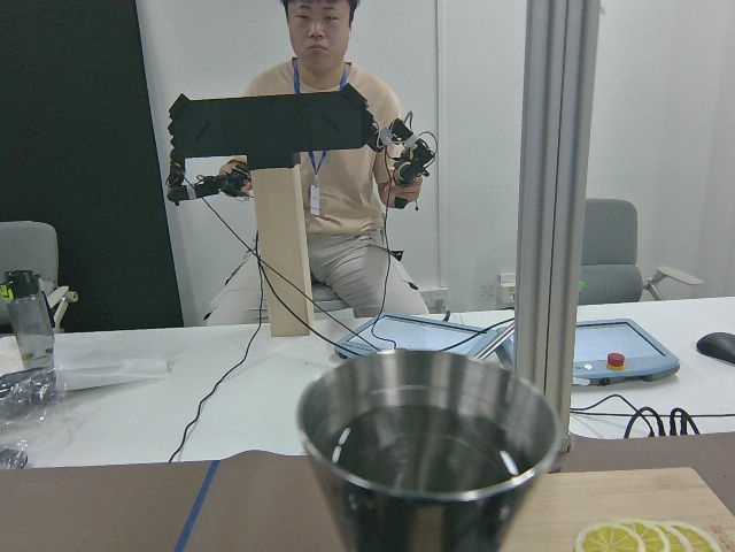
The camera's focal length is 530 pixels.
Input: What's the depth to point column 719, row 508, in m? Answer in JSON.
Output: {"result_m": 0.515}
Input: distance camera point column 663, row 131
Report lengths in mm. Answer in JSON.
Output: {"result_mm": 2442}
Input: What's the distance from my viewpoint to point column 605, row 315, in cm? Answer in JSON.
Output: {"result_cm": 125.6}
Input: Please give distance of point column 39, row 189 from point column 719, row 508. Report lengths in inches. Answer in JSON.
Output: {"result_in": 102.2}
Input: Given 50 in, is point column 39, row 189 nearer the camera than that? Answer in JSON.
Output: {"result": false}
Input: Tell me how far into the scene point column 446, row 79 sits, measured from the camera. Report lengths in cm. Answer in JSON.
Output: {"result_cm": 237.5}
